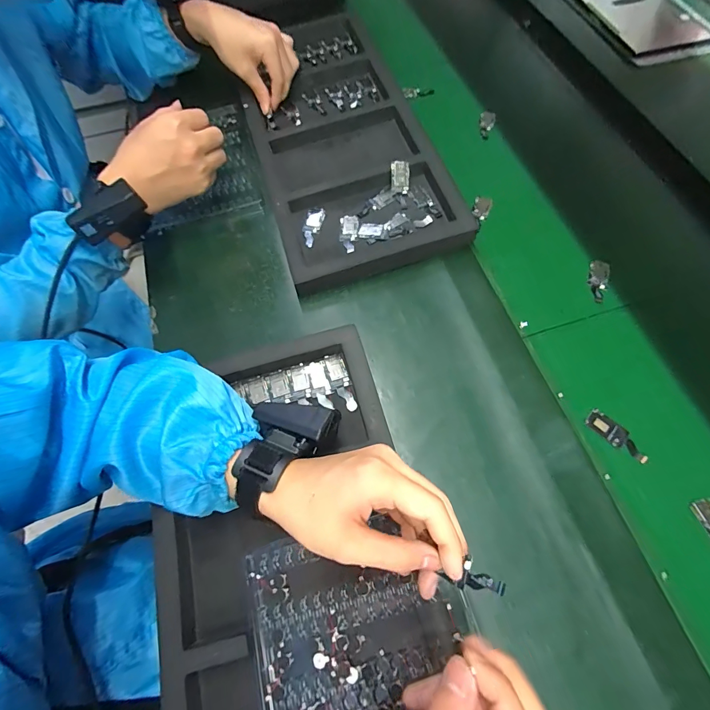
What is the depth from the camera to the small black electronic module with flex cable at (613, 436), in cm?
36.6
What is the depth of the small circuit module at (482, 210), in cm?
49.4
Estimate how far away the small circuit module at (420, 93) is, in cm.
60.4
